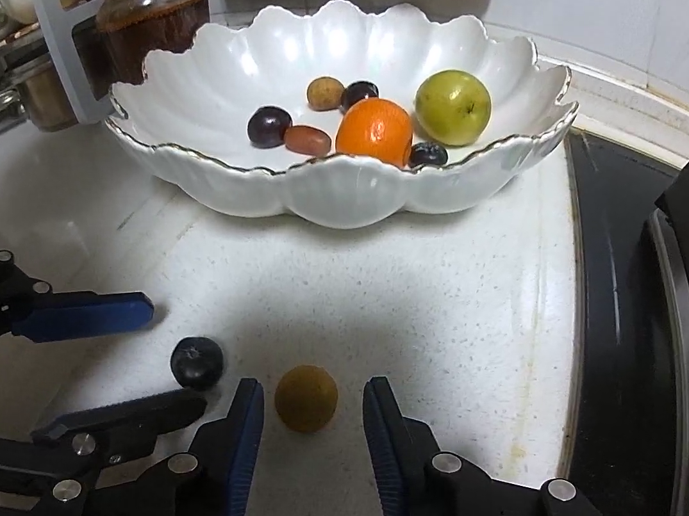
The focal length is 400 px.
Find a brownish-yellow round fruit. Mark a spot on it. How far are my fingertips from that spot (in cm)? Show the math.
Where the fingertips would meet: pixel (315, 390), depth ≈ 12.9 cm
Brownish-yellow round fruit: pixel (305, 392), depth ≈ 12.9 cm
Ahead = object depth − fingertip depth = 12.9 − 12.9 = 0.0 cm
Right of the fingertips ≈ -0.3 cm
Down from the fingertips ≈ 0.1 cm
Total distance = √(ahead² + right² + down²) = √(0.0² + (-0.3)² + 0.1²) = 0.3 cm
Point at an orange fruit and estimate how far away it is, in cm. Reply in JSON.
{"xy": [376, 129], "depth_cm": 18.0}
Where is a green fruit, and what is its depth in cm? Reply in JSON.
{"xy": [451, 103], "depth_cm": 20.1}
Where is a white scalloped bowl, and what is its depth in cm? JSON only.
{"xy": [180, 123], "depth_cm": 24.6}
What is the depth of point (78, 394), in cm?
15.3
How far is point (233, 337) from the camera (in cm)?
16.7
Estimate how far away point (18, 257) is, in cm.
22.3
